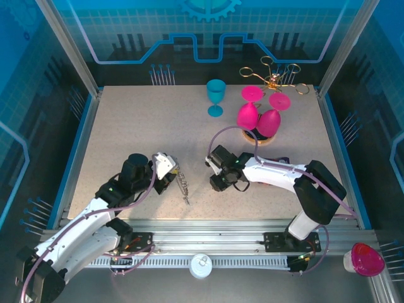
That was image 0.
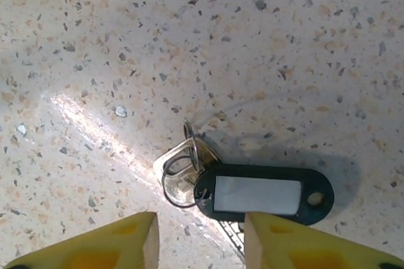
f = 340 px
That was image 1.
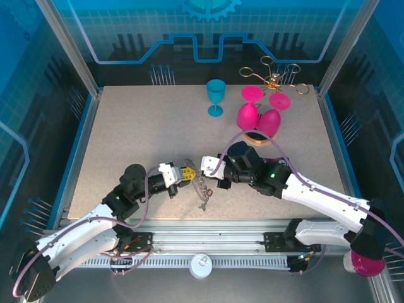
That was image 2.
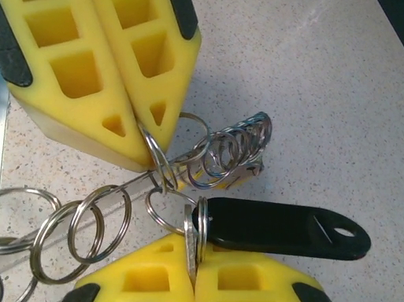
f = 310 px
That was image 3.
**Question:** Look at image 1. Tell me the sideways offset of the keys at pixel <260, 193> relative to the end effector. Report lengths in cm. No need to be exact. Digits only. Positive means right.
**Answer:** 2

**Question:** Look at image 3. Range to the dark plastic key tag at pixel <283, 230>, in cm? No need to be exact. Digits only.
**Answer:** 8

